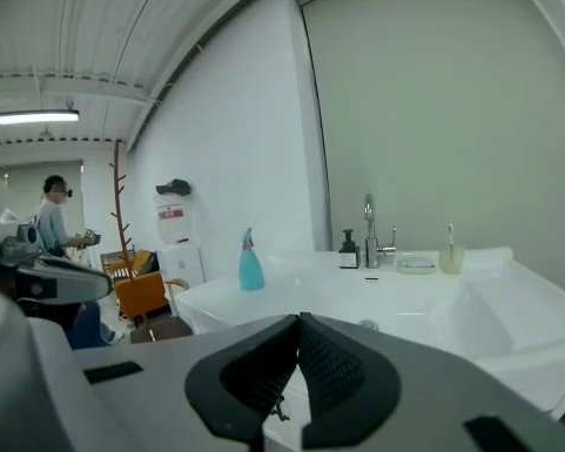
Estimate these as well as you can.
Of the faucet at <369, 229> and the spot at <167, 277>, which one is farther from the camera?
spot at <167, 277>
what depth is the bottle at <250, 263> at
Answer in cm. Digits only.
57.4
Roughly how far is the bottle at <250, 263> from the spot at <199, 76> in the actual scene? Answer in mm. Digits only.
1699
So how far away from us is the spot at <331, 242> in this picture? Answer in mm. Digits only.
865
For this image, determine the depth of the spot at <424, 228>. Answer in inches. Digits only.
23.6
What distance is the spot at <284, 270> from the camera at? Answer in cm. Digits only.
70.4
